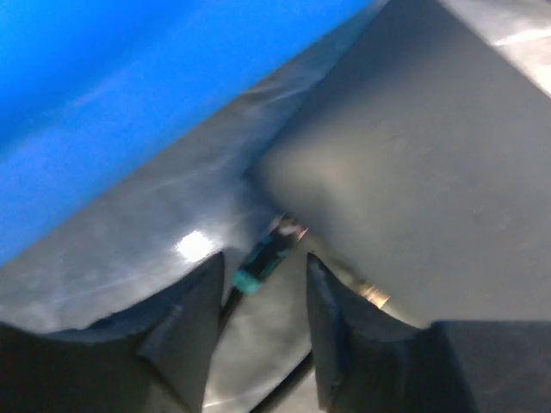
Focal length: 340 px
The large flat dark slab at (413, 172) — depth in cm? About 14.7 centimetres.
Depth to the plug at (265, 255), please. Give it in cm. About 14.4 centimetres.
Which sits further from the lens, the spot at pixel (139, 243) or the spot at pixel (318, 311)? The spot at pixel (139, 243).
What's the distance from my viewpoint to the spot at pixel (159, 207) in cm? About 14.9 centimetres.
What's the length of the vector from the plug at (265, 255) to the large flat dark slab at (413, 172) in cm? About 7.4 centimetres.
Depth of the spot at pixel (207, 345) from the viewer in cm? About 11.4 centimetres.
